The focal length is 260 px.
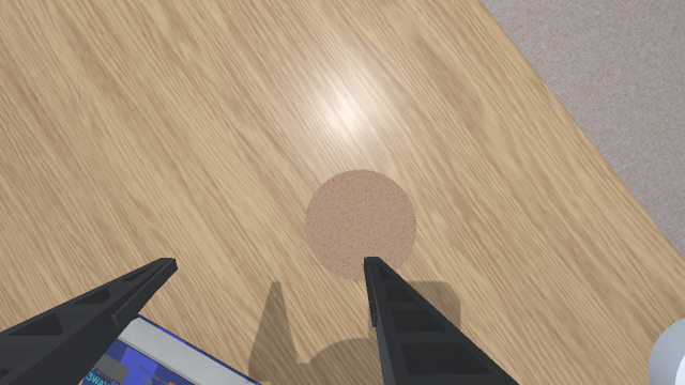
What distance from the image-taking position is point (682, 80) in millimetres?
815

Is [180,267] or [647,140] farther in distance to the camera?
[647,140]

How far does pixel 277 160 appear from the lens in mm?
220

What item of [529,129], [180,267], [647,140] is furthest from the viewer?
[647,140]

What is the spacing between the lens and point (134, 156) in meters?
0.234

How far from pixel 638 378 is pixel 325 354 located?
23.0cm

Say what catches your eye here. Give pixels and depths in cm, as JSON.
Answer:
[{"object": "coaster", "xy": [360, 222], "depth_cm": 20.8}]

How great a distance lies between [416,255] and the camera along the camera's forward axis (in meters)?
0.207

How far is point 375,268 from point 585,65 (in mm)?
1160

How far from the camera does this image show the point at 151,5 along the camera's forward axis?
0.233m

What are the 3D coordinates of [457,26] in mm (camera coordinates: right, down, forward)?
(90, -130, 204)

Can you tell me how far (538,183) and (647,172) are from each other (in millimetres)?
1029

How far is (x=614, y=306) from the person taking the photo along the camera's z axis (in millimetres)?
192

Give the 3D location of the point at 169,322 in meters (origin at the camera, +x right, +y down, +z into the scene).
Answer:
(-0.153, 0.115, 0.230)

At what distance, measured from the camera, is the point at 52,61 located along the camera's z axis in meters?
0.243

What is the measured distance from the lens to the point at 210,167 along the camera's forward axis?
0.743 ft

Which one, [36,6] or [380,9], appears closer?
[380,9]

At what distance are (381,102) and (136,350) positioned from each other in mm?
272
